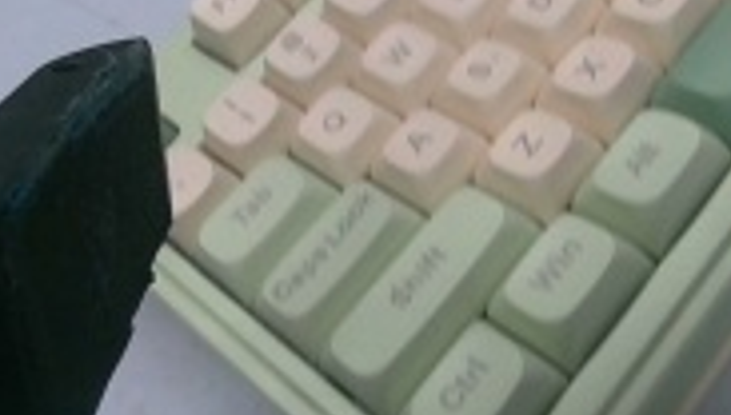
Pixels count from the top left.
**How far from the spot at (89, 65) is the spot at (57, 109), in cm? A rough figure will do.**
1cm.

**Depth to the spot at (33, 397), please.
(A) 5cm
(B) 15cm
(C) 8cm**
C

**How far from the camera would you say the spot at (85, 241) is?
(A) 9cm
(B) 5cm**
A

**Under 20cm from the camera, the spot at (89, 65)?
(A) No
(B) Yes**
B

